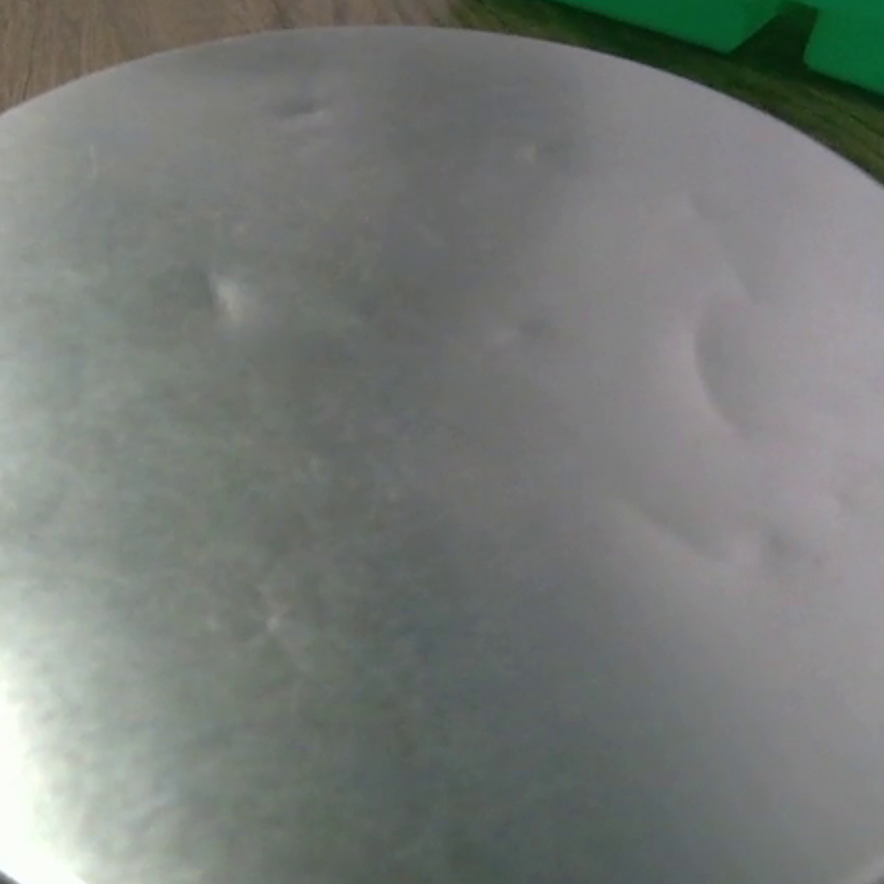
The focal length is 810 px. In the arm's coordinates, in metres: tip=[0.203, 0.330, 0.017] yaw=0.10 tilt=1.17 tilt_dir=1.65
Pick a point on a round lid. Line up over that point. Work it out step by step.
Round lid: at (376, 488)
Going straight down, the gripper lands at: (424, 747)
Offset right in the picture ≈ -0.006 m
Offset up in the picture ≈ -0.011 m (measured parallel to the ground, though from here the point appears above the landing spot)
Picture right, in the arm's axes = (cos(yaw), sin(yaw)) = (cos(0.10), sin(0.10)) = (0.995, 0.100)
Picture up, in the arm's axes = (-sin(yaw), cos(yaw)) = (-0.100, 0.995)
Move = offset right × picture right + offset up × picture up = -0.006 × (0.995, 0.100) + (-0.011) × (-0.100, 0.995) = (-0.005, -0.012) m
Goal = tip + move = (0.203, 0.330) + (-0.005, -0.012) = (0.198, 0.318) m
Distance to move = √((-0.005)² + (-0.012)²) = 0.013 m
Lined up before the move (within 0.02 m)? 0.013 < 0.02, so yes
